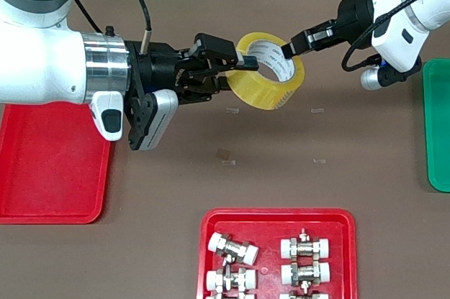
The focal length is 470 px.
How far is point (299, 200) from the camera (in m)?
1.074
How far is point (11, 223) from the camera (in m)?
1.038
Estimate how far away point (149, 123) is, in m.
0.558
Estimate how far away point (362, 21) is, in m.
0.599
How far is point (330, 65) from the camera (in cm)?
118.9
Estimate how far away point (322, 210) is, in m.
1.042
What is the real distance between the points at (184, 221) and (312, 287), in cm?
32.1
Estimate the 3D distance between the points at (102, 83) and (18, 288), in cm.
70.4
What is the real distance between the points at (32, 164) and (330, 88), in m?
0.731
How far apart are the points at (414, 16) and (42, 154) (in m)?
0.937
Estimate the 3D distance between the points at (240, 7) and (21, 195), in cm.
70.1
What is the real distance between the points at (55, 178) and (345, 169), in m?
0.674
